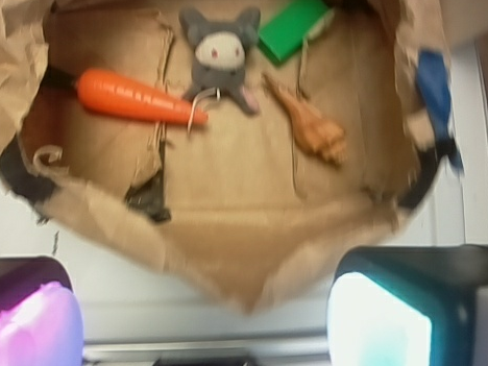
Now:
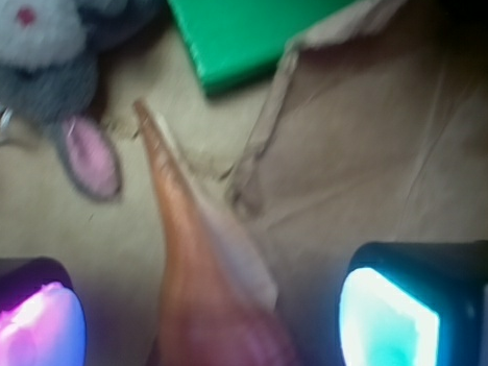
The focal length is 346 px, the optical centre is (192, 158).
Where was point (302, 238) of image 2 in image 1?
[327, 103]
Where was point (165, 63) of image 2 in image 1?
[256, 59]
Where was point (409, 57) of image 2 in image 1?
[339, 30]
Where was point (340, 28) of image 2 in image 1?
[318, 30]
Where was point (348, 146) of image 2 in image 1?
[330, 67]
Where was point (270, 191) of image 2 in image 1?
[311, 90]
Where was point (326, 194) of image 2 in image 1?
[329, 86]
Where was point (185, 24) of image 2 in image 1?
[266, 42]
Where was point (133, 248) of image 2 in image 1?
[272, 127]
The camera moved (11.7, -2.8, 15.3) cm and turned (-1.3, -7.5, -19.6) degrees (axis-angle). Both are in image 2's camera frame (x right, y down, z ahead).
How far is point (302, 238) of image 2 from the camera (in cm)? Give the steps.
Same point in image 1: (327, 103)
Lens distortion: small
Corrected for the turn = (327, 103) rotated by (1.3, 7.5, 19.6) degrees = (395, 151)
Disparity in x = 395 − 302 = 93 px
Pixels from centre = 395 − 192 = 203 px
Depth = (focal length × move right − pixels from centre × move ahead) ÷ disparity = (346 × 11.7 − 203 × 15.3) ÷ 93 = (4048.2 − 3105.9) ÷ 93 = 942.3 ÷ 93 = 10.1 cm
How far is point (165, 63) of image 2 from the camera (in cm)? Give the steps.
Same point in image 1: (256, 59)
Lens distortion: small
Corrected for the turn = (256, 59) rotated by (1.3, 7.5, 19.6) degrees = (337, 83)
Disparity in x = 337 − 165 = 172 px
Pixels from centre = 337 − 192 = 145 px
Depth = (focal length × move right − pixels from centre × move ahead) ÷ disparity = (346 × 11.7 − 145 × 15.3) ÷ 172 = (4048.2 − 2218.5) ÷ 172 = 1829.7 ÷ 172 = 10.6 cm
